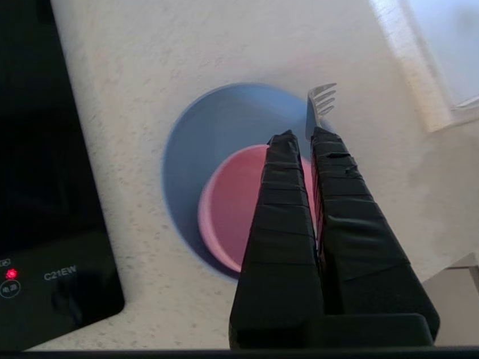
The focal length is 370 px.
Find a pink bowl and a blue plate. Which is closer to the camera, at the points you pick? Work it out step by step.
Pink bowl: pixel (232, 206), depth ≈ 29.8 cm
Blue plate: pixel (207, 138), depth ≈ 34.9 cm
Compare the depths: 29.8 < 34.9
Closer: pink bowl
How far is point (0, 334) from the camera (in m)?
0.247
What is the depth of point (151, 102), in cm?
34.9
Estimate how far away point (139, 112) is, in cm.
34.1
